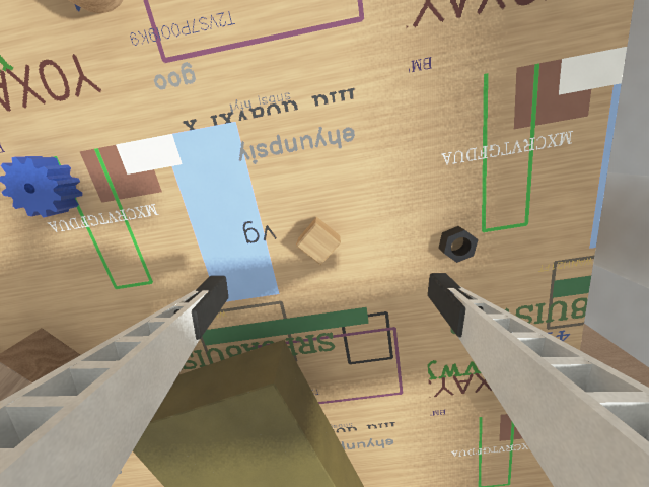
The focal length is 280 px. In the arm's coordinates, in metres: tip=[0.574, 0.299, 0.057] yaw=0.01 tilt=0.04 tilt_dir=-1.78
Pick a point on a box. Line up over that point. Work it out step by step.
Box: pixel (244, 428)
Going straight down, the gripper lands at: (327, 251)
Gap right in the picture ≈ -0.057 m
Gap up in the picture ≈ -0.115 m
Picture right, in the arm's axes = (cos(yaw), sin(yaw)) = (cos(0.01), sin(0.01)) = (1.000, 0.010)
Picture up, in the arm's axes = (-sin(yaw), cos(yaw)) = (-0.010, 1.000)
Move = gap right × picture right + gap up × picture up = -0.057 × (1.000, 0.010) + (-0.115) × (-0.010, 1.000) = (-0.056, -0.116) m
Target = tip + move = (0.574, 0.299) + (-0.056, -0.116) = (0.518, 0.183) m
Length of the move = √((-0.056)² + (-0.116)²) = 0.129 m
Lined up before moving (within 0.02 m)? 0.129 ≥ 0.02, so no
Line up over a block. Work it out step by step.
Block: pixel (318, 240)
Going straight down, the gripper lands at: (327, 251)
Gap right in the picture ≈ -0.006 m
Gap up in the picture ≈ 0.007 m
Picture right, in the arm's axes = (cos(yaw), sin(yaw)) = (cos(0.01), sin(0.01)) = (1.000, 0.010)
Picture up, in the arm's axes = (-sin(yaw), cos(yaw)) = (-0.010, 1.000)
Move = gap right × picture right + gap up × picture up = -0.006 × (1.000, 0.010) + 0.007 × (-0.010, 1.000) = (-0.006, 0.007) m
Target = tip + move = (0.574, 0.299) + (-0.006, 0.007) = (0.568, 0.306) m
Length of the move = √((-0.006)² + 0.007²) = 0.009 m
Lined up before moving (within 0.02 m)? 0.009 < 0.02, so yes
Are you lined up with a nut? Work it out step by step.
Nut: pixel (463, 250)
Going straight down, the gripper lands at: (327, 251)
Gap right in the picture ≈ 0.089 m
Gap up in the picture ≈ -0.005 m
Picture right, in the arm's axes = (cos(yaw), sin(yaw)) = (cos(0.01), sin(0.01)) = (1.000, 0.010)
Picture up, in the arm's axes = (-sin(yaw), cos(yaw)) = (-0.010, 1.000)
Move = gap right × picture right + gap up × picture up = 0.089 × (1.000, 0.010) + (-0.005) × (-0.010, 1.000) = (0.089, -0.004) m
Target = tip + move = (0.574, 0.299) + (0.089, -0.004) = (0.663, 0.295) m
Length of the move = √(0.089² + (-0.004)²) = 0.089 m
Lined up (within 0.02 m)? 0.089 ≥ 0.02, so no
